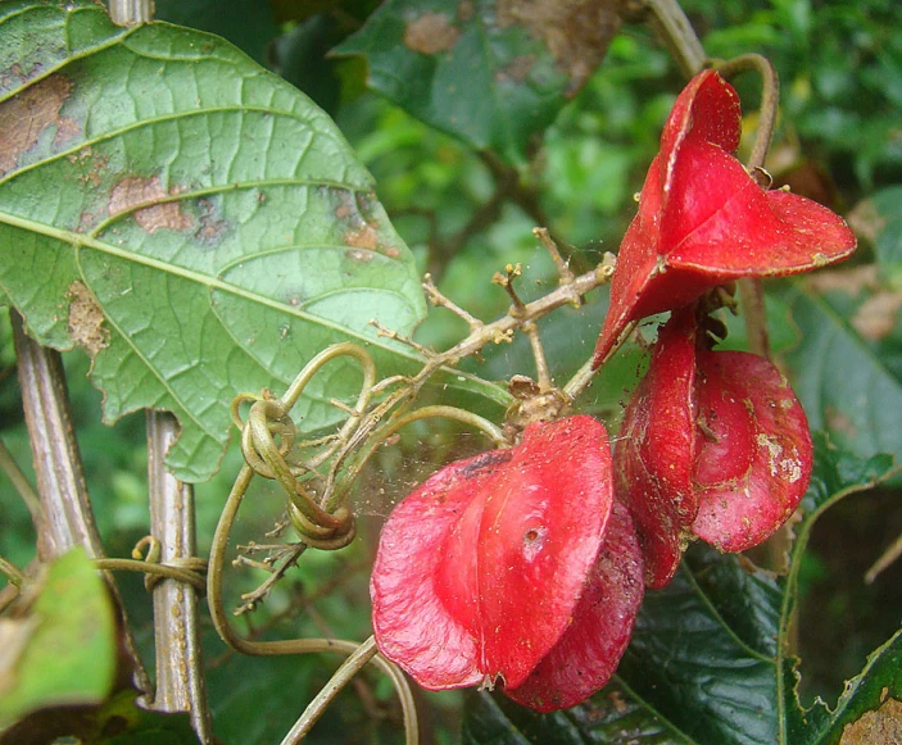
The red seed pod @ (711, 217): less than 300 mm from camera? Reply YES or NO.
YES
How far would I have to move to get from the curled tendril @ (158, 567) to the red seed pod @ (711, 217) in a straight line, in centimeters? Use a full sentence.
The distance separating the curled tendril @ (158, 567) and the red seed pod @ (711, 217) is roughly 12.1 cm.
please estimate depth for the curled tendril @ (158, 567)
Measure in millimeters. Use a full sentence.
In camera coordinates, the curled tendril @ (158, 567) has a depth of 238 mm.
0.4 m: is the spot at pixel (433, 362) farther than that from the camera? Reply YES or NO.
NO
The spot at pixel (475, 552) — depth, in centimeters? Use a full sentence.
The spot at pixel (475, 552) is at a depth of 20.5 cm.
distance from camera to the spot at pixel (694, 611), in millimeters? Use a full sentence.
The depth of the spot at pixel (694, 611) is 257 mm.
